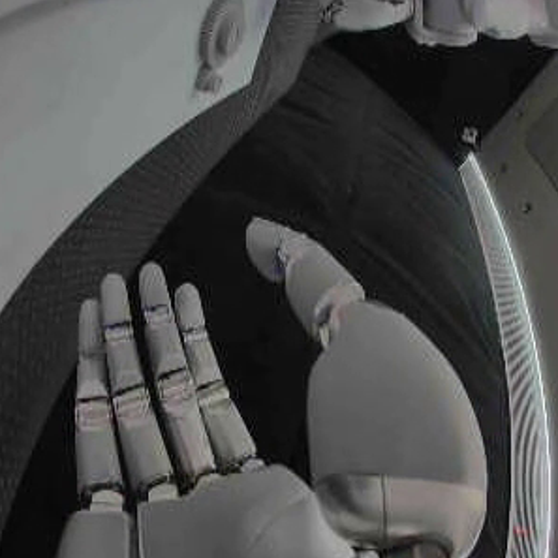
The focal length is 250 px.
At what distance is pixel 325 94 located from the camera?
167.0 centimetres

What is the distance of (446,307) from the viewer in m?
1.217

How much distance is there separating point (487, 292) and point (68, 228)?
2.199 metres

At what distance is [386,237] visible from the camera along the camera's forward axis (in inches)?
47.90

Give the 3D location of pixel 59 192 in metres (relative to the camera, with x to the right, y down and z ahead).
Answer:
(-0.128, -0.046, 0.114)

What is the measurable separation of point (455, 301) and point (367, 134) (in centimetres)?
105.2

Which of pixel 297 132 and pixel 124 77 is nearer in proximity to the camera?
pixel 124 77

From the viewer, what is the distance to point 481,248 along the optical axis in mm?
1805

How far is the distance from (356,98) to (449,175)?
1.113 m

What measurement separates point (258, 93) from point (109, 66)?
15.02 inches

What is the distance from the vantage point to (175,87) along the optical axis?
0.187 m

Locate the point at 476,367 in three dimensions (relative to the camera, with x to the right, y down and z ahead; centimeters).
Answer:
(111.8, 35.5, 114.5)

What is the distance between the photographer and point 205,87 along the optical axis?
214 millimetres

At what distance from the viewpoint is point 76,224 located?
14.6 centimetres

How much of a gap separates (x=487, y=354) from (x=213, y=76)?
1761 millimetres

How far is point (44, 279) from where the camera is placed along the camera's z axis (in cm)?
12.8

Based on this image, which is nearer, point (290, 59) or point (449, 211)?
point (290, 59)

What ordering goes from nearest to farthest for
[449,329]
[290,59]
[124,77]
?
1. [124,77]
2. [290,59]
3. [449,329]

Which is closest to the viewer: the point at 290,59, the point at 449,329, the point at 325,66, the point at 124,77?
the point at 124,77

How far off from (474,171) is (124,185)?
3200 mm

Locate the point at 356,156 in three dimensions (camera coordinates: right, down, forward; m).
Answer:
(0.456, -0.588, 1.433)

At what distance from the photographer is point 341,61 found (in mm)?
2205

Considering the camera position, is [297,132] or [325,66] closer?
[297,132]
